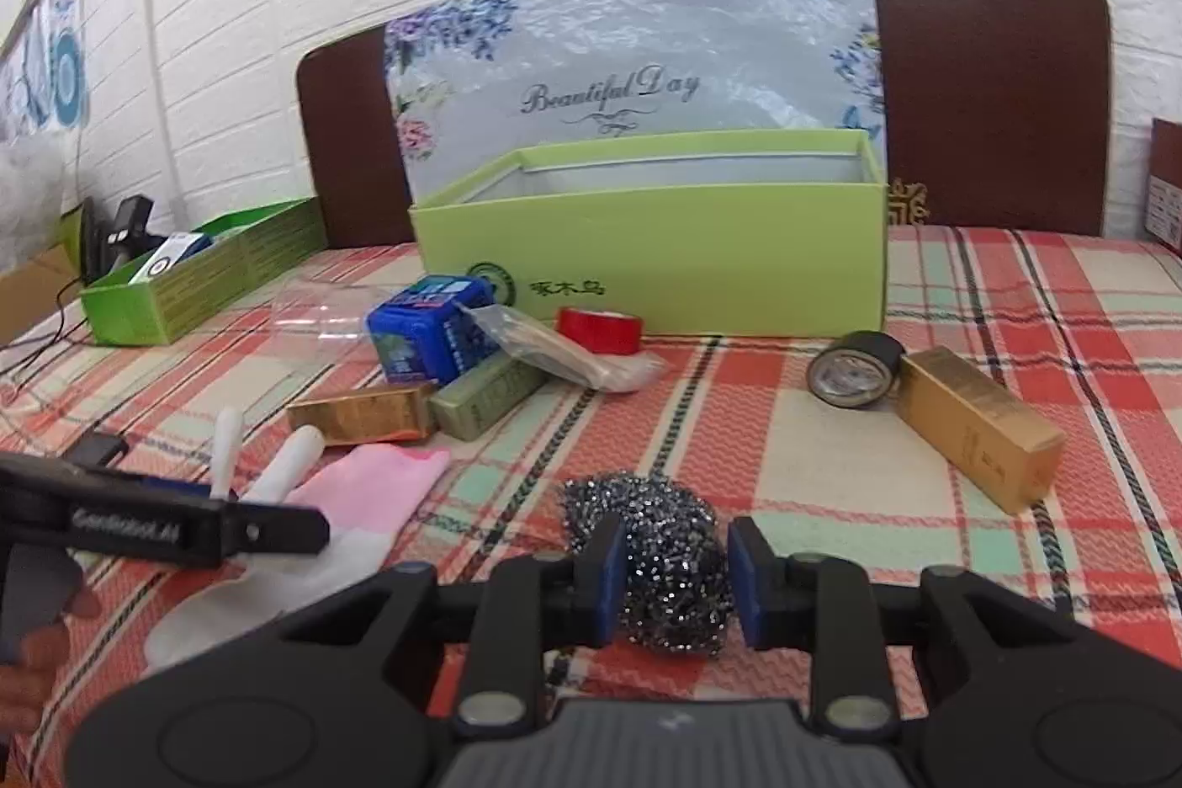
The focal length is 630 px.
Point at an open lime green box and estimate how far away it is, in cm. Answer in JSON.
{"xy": [673, 261], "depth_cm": 33.0}
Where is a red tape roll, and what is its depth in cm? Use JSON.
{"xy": [600, 329], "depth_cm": 31.8}
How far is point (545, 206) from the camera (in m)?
0.33
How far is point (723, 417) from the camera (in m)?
0.28
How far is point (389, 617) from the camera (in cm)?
7.4
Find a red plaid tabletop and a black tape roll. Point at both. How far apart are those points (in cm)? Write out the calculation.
Red plaid tabletop: at (1135, 439), depth ~ 22.8 cm
Black tape roll: at (855, 370), depth ~ 26.8 cm
Difference in the image plane ~ 13.5 cm
Depth difference = 26.8 - 22.8 = 4.0 cm
Total distance = sqrt(difference in the image plane**2 + depth difference**2) = sqrt(13.5**2 + 4.0**2) = 14.1 cm
